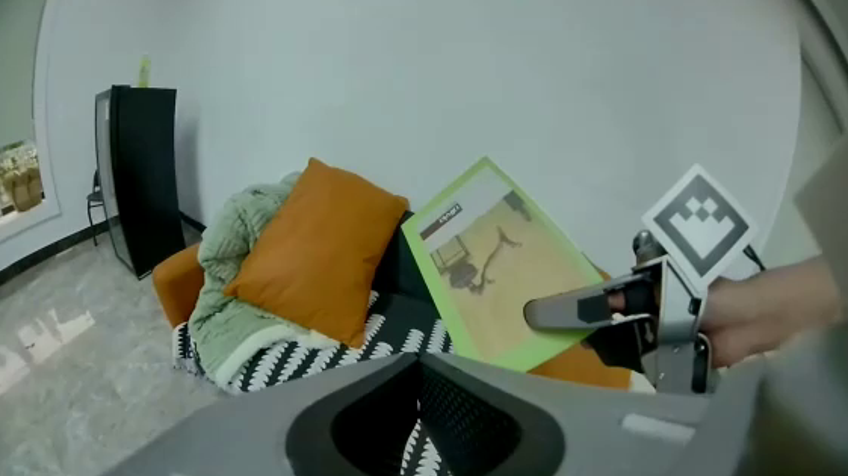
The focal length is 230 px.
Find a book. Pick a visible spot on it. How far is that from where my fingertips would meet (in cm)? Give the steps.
Where the fingertips would meet: pixel (434, 349), depth ≈ 11.0 cm
Book: pixel (499, 260), depth ≈ 23.2 cm
Ahead = object depth - fingertip depth = 23.2 - 11.0 = 12.2 cm
Right of the fingertips ≈ 7.6 cm
Down from the fingertips ≈ -3.6 cm
Total distance = sqrt(ahead^2 + right^2 + down^2) = sqrt(12.2^2 + 7.6^2 + (-3.6)^2) = 14.8 cm
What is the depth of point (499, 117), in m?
0.648
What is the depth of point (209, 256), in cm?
47.8
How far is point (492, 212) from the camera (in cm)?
25.8
